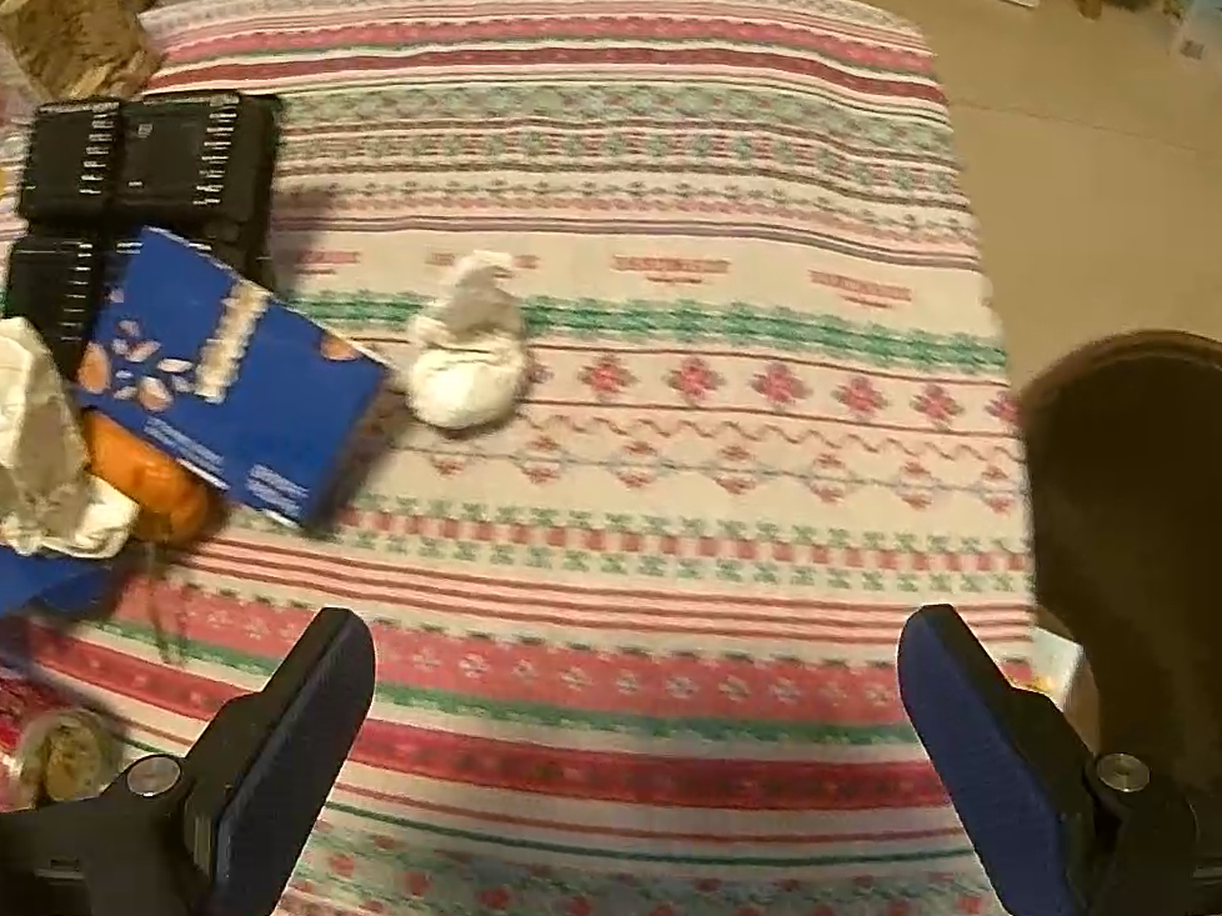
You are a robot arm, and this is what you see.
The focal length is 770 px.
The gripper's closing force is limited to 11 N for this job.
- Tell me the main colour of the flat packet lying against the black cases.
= The packet is mainly blue.
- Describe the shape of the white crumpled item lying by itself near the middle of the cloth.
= It is a rounded lump that narrows towards the top.
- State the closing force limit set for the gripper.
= 11 N
- What width must the gripper clear to close on the white tissue ball at (469,353)? Use centimeters. No need to be exact. Leave out the unit.
= 4
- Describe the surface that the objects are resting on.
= A table covered with a striped, patterned cloth.
